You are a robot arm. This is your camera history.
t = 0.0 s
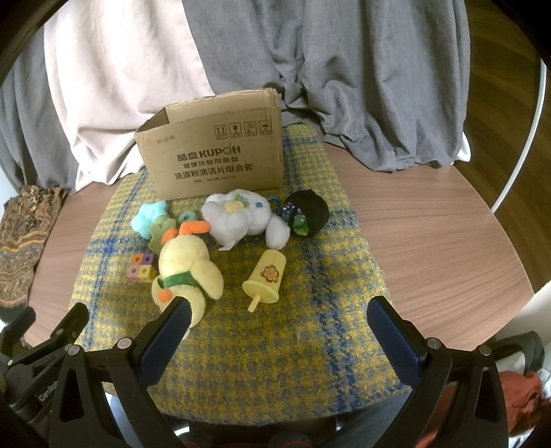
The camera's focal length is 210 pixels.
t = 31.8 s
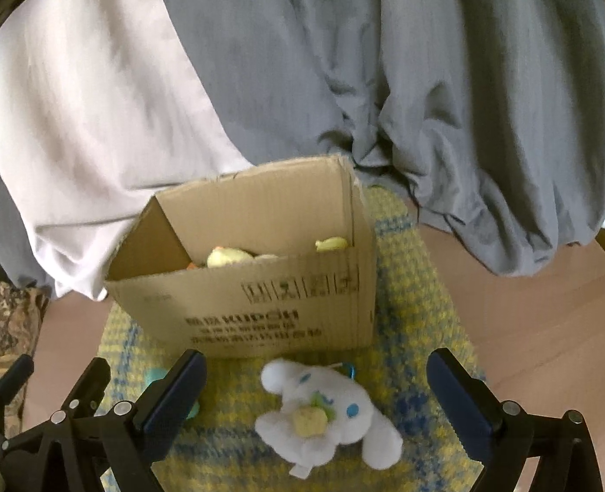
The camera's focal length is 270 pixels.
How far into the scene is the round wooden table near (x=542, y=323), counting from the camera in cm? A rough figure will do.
23 centimeters
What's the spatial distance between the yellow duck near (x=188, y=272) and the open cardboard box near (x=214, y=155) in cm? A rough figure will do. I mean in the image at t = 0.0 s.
18 centimeters
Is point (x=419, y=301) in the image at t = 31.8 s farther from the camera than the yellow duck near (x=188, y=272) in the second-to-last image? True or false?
true
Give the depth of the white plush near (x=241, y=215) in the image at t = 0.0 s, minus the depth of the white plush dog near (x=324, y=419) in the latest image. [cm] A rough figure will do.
9 centimeters
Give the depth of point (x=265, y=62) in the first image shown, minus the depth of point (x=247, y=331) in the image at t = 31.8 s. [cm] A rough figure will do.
12 centimeters
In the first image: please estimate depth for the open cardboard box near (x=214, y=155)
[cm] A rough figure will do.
30 centimeters
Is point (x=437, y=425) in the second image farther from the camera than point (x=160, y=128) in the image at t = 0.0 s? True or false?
false
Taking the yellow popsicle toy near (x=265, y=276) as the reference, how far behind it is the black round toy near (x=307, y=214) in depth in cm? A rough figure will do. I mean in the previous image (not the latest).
4 centimeters
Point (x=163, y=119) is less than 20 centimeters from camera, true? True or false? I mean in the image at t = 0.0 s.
false
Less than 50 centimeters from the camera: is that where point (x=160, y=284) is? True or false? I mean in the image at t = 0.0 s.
true
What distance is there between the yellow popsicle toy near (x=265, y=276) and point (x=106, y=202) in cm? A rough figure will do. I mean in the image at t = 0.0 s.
47 centimeters
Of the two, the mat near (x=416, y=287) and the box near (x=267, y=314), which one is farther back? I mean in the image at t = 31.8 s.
the mat
